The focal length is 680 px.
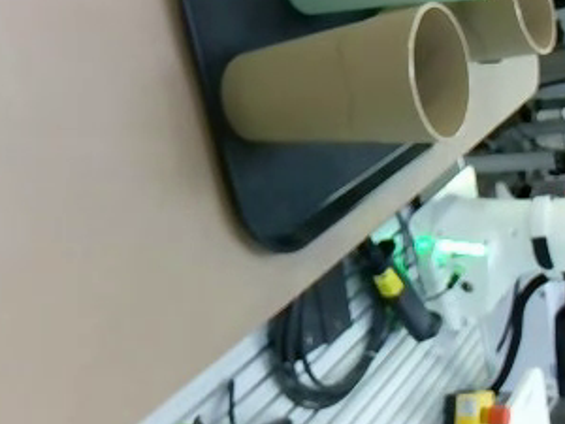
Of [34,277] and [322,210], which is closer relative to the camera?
[34,277]

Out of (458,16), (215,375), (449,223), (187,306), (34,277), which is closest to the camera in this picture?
(34,277)

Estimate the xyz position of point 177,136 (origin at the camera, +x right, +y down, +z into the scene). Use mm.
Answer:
(-70, -49, 453)

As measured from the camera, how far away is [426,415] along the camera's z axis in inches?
40.59

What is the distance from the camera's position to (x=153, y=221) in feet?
1.435

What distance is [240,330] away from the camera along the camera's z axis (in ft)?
1.628

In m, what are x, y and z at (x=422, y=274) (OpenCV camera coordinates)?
(0.206, 0.093, 0.998)

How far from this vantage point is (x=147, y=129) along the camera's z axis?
0.433 m

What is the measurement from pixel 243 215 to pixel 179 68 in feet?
0.365

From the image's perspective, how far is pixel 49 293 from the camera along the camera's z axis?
37.6 cm

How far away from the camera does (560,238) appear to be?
2.988 ft

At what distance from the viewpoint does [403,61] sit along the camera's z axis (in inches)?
14.77

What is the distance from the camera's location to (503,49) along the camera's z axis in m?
0.559

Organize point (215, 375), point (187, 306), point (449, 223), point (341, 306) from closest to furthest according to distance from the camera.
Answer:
point (187, 306) < point (215, 375) < point (341, 306) < point (449, 223)

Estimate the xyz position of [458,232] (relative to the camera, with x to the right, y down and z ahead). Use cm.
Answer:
(26.1, 3.3, 100.0)

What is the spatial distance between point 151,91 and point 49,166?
0.091 m

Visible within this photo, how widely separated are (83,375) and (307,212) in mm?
239

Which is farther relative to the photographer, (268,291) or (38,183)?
(268,291)

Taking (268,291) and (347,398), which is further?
(347,398)

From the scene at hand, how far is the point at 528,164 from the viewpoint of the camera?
259.2 centimetres

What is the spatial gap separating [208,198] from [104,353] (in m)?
0.131

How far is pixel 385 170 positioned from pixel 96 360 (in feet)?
1.140

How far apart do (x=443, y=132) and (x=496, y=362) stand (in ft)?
3.105
